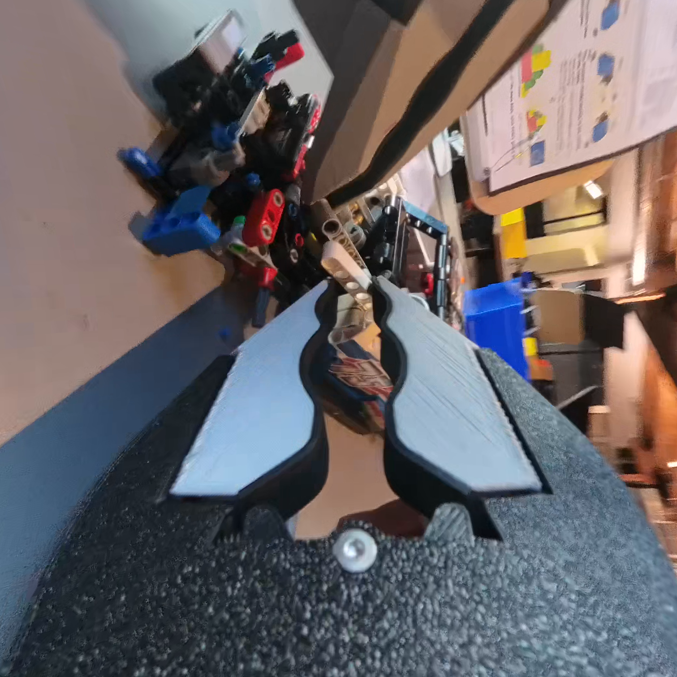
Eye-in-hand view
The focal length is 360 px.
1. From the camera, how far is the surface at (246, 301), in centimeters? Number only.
15.0
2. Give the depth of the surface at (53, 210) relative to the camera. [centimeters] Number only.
9.2
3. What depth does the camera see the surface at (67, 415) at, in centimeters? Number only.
9.3
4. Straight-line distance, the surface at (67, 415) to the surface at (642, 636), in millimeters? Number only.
116
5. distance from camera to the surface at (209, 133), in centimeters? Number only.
11.4
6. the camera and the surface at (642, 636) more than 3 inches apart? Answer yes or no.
no
